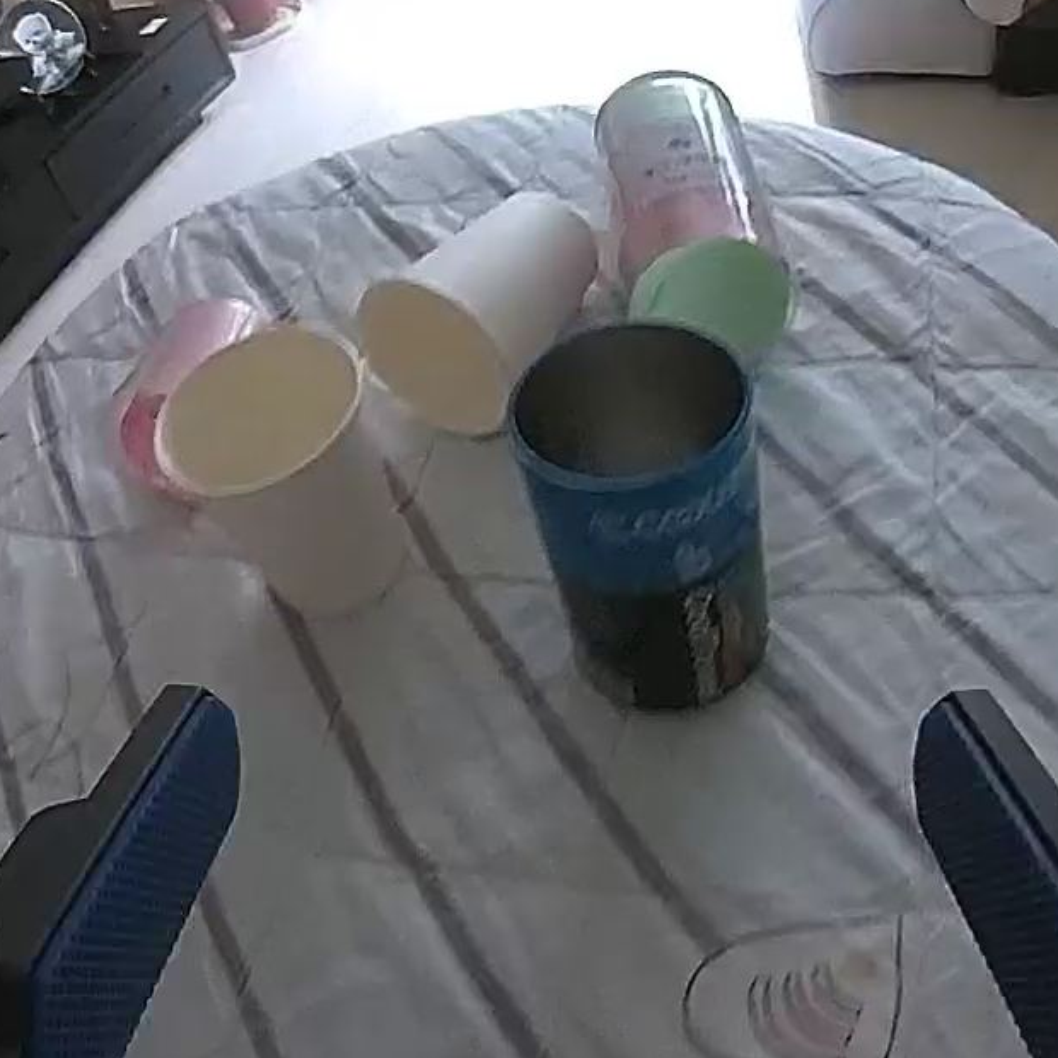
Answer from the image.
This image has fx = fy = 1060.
If a robot misplaced the white paper cup at pixel (x=263, y=437) onto the blue tin cup at pixel (x=633, y=422)'s location, which direction in the image fixes it, left or right?
[A] right
[B] left
[B]
With the camera turned upside down around its lens axis, which side of the blue tin cup at pixel (x=633, y=422) would the white paper cup at pixel (x=263, y=437) be on, right or left?
[A] left
[B] right
[B]
